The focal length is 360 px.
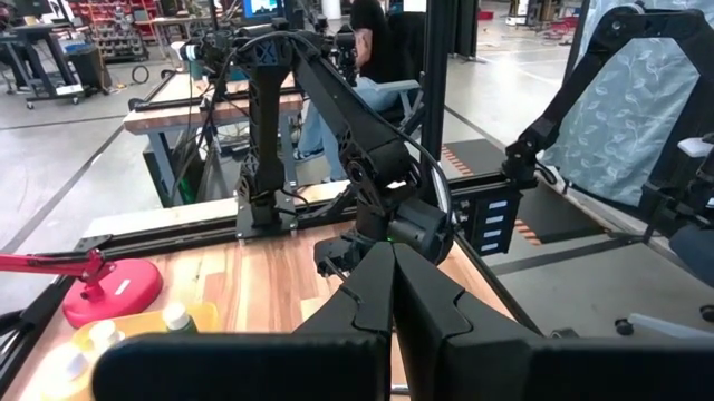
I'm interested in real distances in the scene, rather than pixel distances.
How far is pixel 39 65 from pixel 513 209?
6.034 m

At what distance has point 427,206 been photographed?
0.435 meters

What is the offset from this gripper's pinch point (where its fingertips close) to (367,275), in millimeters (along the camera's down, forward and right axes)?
(-3, -28, -8)

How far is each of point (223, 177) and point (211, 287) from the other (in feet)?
6.833

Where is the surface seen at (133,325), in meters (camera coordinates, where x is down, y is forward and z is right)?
(0.173, 0.504, -0.318)

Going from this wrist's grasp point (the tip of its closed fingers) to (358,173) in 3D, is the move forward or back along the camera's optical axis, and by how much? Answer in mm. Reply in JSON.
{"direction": "forward", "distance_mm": 329}

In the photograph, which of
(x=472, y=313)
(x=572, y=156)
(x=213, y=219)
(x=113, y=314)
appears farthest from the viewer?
(x=572, y=156)

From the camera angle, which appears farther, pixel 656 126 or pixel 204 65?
pixel 656 126

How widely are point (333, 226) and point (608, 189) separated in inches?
80.65

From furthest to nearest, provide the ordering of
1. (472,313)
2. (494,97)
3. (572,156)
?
(494,97)
(572,156)
(472,313)

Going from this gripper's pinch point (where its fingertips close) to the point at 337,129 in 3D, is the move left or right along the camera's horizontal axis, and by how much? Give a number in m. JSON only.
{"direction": "left", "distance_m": 0.037}

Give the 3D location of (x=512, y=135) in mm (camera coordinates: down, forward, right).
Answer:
(-589, 3118, 1328)

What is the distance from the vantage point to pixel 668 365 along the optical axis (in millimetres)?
35

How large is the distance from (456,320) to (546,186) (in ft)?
9.194

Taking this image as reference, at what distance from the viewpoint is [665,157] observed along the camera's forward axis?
6.026 ft

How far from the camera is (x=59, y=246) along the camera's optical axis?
2.160 m

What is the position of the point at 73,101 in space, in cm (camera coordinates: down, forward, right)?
(-139.7, 491.4, -393.5)

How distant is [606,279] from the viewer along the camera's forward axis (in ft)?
5.800

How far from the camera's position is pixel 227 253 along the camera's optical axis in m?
0.724

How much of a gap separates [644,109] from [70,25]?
6.174 meters

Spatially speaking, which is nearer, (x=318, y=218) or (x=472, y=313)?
(x=472, y=313)

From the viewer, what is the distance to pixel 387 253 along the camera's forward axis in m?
0.096

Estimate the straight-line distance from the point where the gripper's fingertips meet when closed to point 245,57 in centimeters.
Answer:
48.1

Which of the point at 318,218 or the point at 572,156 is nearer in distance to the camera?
the point at 318,218

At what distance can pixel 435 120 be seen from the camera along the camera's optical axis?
71.9 centimetres

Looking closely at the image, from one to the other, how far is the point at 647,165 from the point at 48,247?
346.4 cm

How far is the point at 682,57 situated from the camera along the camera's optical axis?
5.516 ft
